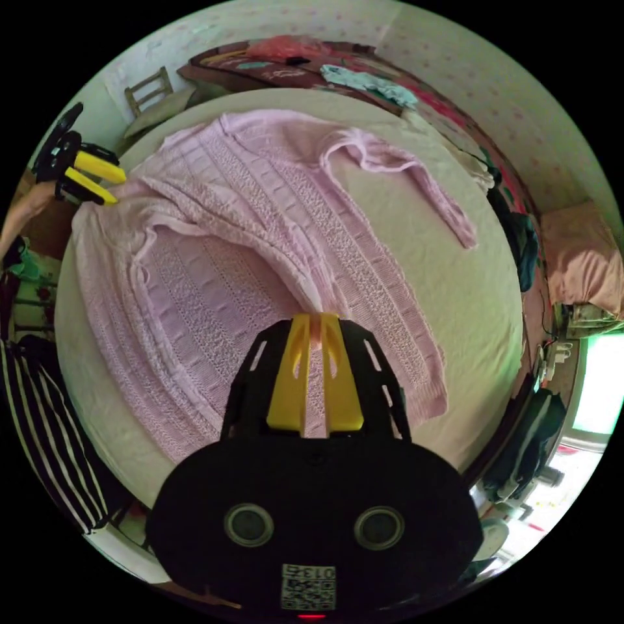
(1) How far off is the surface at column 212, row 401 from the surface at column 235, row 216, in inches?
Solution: Approx. 7.6 in.
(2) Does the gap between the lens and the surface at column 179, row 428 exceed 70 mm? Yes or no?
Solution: Yes.
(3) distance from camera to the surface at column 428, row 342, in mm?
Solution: Approx. 204 mm.
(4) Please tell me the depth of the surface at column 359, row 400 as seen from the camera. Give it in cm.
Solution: Approx. 6.6 cm.
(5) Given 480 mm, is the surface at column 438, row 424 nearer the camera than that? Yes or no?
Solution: Yes.
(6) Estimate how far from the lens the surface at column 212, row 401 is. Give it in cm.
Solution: Approx. 15.9 cm.
